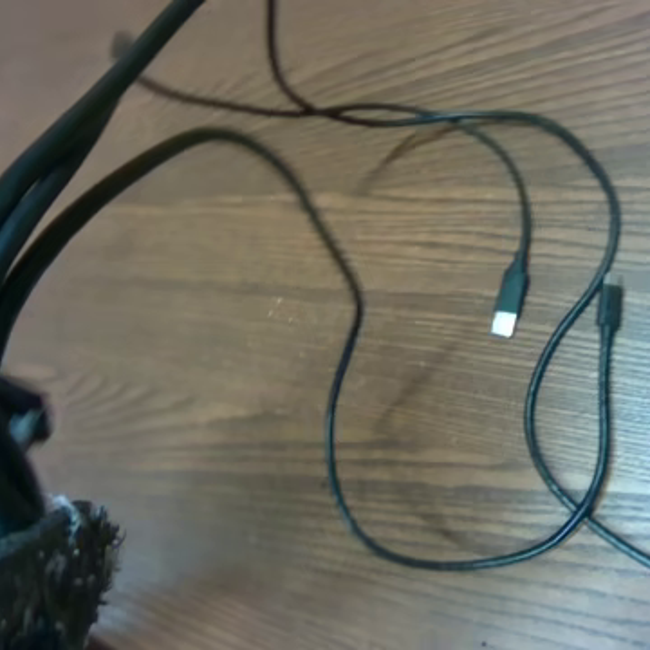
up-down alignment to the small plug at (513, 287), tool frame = 51 millimetres down.
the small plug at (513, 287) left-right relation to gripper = Right.
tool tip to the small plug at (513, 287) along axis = 243 millimetres.
